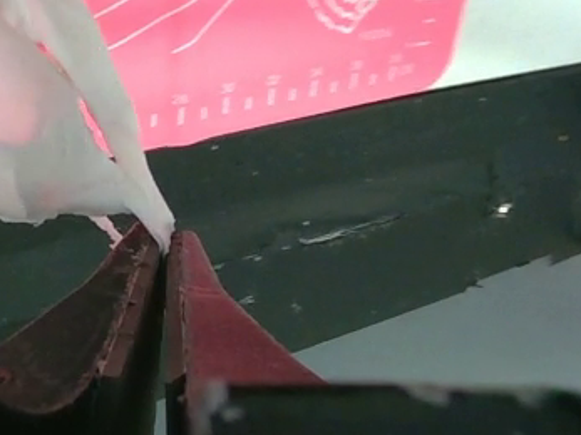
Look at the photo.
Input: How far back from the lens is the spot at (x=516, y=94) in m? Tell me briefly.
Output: 0.359 m.
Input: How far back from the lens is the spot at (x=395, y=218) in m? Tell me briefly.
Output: 0.354 m.
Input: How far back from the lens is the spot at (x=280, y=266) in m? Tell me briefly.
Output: 0.326 m.
